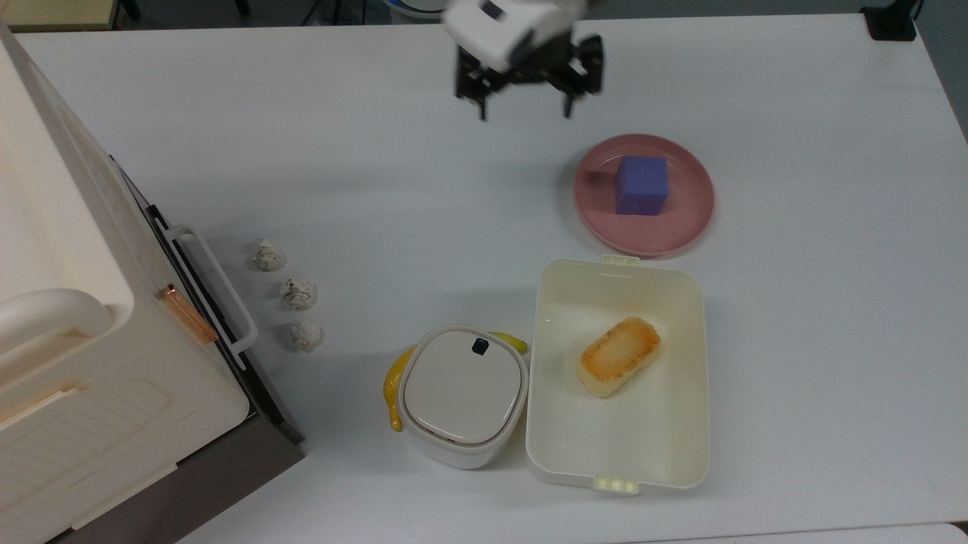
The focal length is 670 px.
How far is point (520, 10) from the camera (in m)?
0.538
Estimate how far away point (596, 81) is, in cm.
68.2
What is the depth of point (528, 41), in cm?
55.9
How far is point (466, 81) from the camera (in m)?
0.676
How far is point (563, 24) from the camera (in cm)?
56.6
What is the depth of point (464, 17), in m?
0.548
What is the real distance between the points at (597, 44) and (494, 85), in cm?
10.7
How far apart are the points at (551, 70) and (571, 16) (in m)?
0.098
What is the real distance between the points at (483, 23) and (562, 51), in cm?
10.2
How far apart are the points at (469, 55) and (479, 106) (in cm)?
8.4
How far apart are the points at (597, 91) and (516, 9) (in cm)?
18.4
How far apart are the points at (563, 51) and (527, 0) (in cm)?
9.1
